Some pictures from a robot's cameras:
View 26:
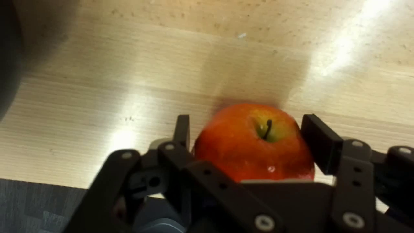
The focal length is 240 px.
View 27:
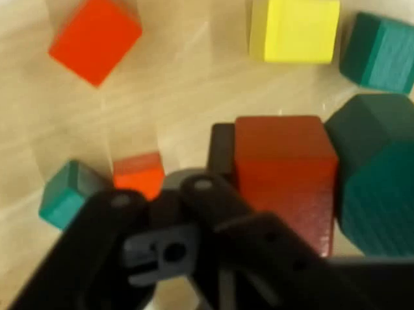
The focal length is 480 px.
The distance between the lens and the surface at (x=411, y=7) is 28.2 cm.
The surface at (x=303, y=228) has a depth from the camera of 13.3 cm.
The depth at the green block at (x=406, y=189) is 12.3 cm.
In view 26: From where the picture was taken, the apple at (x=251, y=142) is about 13.5 cm away.
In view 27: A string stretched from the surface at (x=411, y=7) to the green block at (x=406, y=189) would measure 20.3 cm.
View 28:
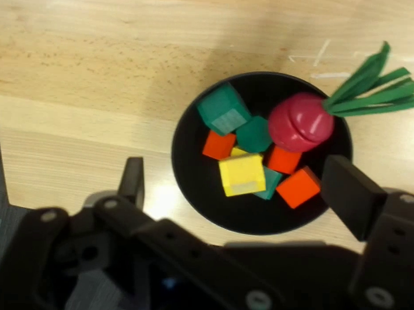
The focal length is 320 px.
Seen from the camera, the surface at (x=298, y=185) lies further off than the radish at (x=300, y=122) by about 5.7 cm.
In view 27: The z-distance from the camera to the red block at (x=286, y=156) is 12.7 cm.
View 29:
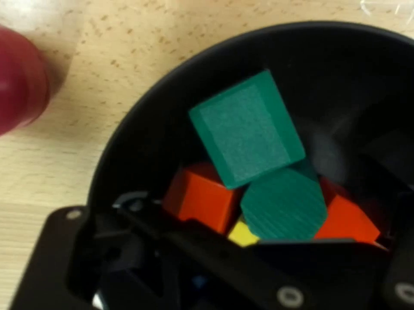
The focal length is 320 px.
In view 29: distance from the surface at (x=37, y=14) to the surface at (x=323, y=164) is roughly 17.1 cm
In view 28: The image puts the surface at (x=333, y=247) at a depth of 9.8 cm.
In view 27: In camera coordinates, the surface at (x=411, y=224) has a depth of 12.8 cm.
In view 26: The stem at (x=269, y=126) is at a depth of 14.9 cm.
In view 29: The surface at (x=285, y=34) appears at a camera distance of 10.7 cm.
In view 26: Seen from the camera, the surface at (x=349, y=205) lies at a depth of 7.2 cm.
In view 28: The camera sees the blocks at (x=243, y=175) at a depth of 31.9 cm.
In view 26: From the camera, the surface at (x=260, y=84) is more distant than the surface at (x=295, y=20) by 2.4 cm.
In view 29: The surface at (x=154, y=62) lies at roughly 16.8 cm from the camera.
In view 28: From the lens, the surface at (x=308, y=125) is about 28.4 cm away.
